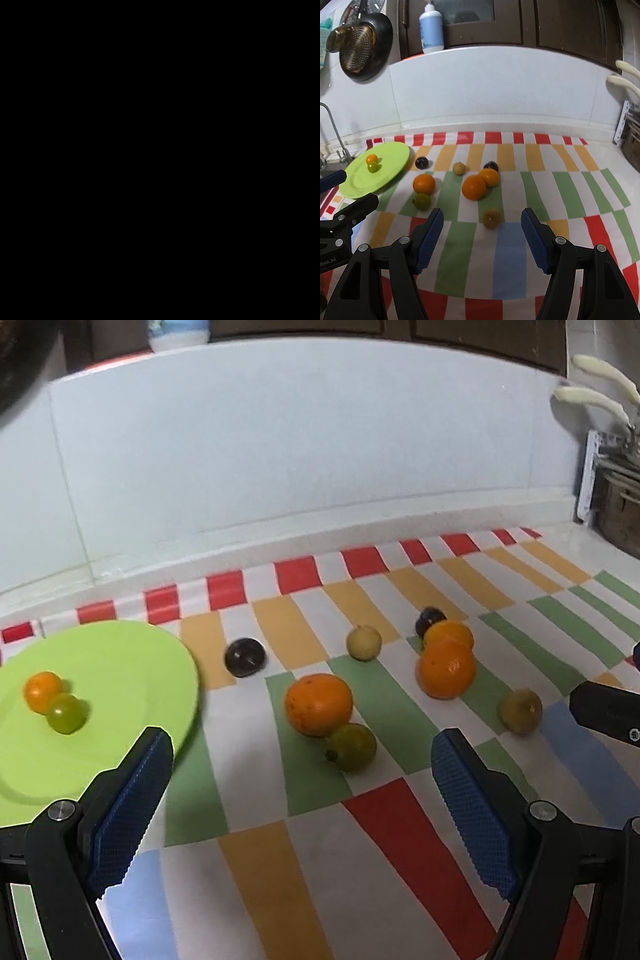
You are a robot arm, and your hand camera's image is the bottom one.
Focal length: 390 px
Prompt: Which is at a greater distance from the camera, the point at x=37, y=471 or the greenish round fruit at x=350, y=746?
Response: The point at x=37, y=471.

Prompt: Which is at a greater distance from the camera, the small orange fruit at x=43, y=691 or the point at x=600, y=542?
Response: The point at x=600, y=542.

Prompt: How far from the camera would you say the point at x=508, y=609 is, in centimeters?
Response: Approx. 33.4 cm.

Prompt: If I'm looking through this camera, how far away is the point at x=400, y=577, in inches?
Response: Approx. 15.4 in.

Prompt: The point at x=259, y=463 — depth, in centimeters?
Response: Approx. 34.1 cm.

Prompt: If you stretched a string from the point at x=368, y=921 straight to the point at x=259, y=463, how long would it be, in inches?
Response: Approx. 14.4 in.

